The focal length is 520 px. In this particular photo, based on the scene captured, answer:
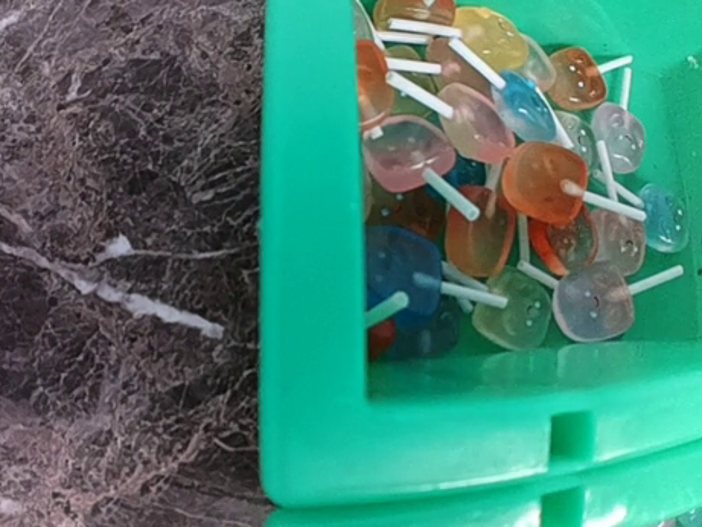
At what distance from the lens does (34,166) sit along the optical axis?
143 mm

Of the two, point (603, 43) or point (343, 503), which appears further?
point (603, 43)

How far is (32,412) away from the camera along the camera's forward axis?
141 millimetres

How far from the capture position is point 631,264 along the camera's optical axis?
0.496ft

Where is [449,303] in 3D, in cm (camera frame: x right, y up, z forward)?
(2.6, -1.0, 13.6)

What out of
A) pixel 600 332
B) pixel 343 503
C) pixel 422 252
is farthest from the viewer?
pixel 600 332

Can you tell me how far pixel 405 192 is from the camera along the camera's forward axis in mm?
135

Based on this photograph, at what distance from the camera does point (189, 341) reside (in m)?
0.152

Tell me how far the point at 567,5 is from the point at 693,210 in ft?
0.278

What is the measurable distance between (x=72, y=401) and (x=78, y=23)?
4.92 inches

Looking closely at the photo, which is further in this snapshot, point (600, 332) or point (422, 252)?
point (600, 332)

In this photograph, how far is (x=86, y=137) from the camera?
5.77 inches

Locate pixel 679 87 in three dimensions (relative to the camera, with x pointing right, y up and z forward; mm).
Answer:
(124, 66, 163)

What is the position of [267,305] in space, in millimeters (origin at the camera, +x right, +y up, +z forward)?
(-8, -4, 50)

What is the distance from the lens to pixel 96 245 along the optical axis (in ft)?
0.482

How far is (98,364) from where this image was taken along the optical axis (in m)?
0.146

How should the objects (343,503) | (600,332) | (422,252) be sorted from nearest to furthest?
1. (343,503)
2. (422,252)
3. (600,332)

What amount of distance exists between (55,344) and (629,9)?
0.213m

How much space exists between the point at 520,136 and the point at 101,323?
0.134m

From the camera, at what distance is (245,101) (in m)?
0.157

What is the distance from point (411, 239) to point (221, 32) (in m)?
0.095

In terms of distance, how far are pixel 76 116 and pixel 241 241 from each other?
2.67 inches
